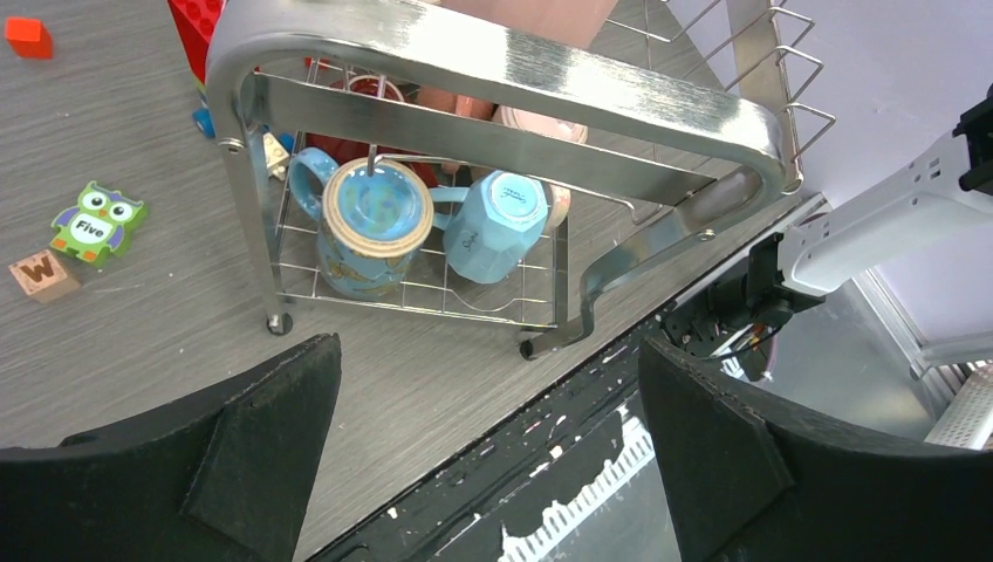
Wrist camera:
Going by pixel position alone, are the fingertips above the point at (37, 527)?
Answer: Yep.
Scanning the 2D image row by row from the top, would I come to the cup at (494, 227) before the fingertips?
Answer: Yep.
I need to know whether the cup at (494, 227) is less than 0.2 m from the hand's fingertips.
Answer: Nope.
